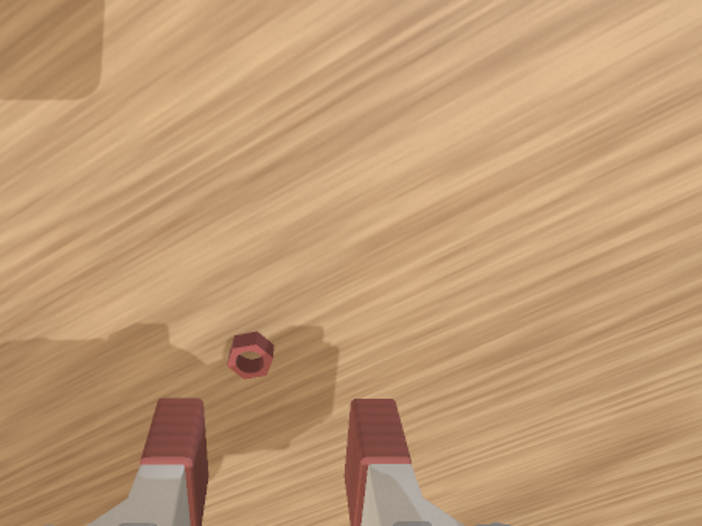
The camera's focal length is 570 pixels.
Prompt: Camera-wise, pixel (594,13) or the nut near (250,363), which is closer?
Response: pixel (594,13)

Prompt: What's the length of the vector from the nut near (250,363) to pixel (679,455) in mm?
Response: 162 millimeters

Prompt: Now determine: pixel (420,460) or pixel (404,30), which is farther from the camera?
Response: pixel (420,460)

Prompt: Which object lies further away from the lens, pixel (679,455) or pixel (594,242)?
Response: pixel (679,455)

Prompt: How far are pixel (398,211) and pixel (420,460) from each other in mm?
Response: 103 millimeters

